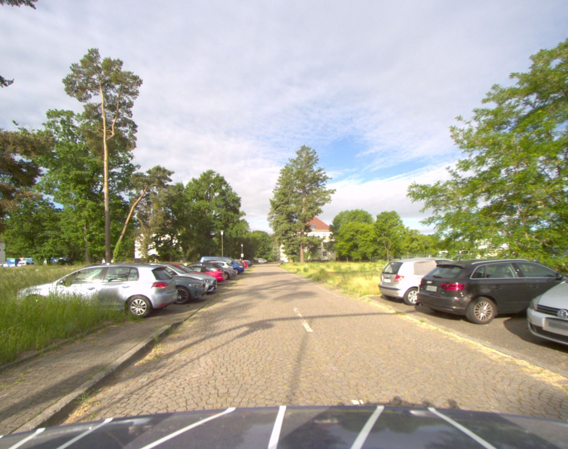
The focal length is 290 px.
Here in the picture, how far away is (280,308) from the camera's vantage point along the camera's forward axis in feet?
30.2

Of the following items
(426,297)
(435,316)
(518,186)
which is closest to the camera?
(426,297)

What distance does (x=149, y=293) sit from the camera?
757 centimetres

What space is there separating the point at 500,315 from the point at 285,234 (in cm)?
6985

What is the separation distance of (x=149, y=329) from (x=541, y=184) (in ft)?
45.4

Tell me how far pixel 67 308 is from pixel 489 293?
911 centimetres

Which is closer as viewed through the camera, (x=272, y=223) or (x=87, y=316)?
(x=87, y=316)

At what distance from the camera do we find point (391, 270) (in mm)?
10223

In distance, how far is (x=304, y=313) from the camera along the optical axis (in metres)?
8.34

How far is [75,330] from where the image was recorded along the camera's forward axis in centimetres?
536

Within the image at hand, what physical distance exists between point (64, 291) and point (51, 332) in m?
1.31

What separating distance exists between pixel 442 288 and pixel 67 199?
2186 inches

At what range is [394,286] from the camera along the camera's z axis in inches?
360

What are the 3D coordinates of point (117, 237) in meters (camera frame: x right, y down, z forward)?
(-30.37, 2.50, 52.92)

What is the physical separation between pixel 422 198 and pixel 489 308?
321 inches

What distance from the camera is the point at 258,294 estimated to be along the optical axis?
1332 centimetres

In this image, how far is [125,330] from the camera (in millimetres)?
6368

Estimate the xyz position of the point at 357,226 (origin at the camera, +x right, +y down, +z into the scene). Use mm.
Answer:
(19233, 737, 76610)

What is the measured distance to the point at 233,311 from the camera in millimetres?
9142

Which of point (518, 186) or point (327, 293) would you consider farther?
point (327, 293)

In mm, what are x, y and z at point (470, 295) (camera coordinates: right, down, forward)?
(4181, 1599, 6323)

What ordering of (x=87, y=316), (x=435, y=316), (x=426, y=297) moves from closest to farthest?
(x=87, y=316)
(x=426, y=297)
(x=435, y=316)

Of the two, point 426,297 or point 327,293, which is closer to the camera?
point 426,297
